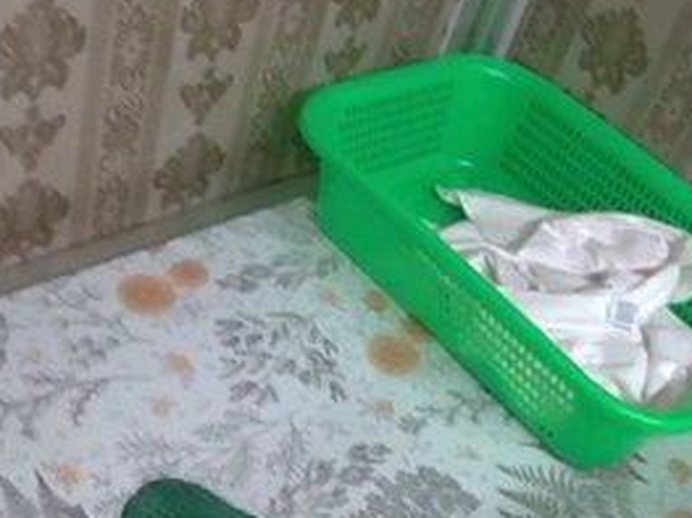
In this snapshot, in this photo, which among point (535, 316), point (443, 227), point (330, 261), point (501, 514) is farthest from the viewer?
point (443, 227)

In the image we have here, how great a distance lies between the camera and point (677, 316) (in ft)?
2.705

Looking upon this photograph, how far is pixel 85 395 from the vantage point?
64.1 cm

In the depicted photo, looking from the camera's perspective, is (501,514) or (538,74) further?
(538,74)

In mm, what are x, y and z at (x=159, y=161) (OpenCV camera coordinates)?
(-140, -72, 769)

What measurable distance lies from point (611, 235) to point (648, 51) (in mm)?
151

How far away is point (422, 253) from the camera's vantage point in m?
0.710

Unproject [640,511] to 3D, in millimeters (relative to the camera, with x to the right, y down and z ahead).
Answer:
(200, 172, 692)

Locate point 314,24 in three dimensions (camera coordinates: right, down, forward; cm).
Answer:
(-2.4, -17.7, 79.2)

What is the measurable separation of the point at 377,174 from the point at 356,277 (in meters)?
0.116

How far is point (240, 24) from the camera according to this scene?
737 mm

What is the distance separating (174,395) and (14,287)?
14.2cm

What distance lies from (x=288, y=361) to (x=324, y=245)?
13.5 cm

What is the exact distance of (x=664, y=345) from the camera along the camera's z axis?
0.748 m

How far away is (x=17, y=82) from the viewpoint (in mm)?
634

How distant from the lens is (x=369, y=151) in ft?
2.807

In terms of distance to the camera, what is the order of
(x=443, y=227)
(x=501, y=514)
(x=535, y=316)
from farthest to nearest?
(x=443, y=227) > (x=535, y=316) > (x=501, y=514)

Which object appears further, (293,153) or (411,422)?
(293,153)

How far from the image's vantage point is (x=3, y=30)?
1.979 feet

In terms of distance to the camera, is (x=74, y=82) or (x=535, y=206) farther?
(x=535, y=206)

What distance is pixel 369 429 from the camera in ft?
2.242

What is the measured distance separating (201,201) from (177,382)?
21.0cm

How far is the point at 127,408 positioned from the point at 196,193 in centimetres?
23.3
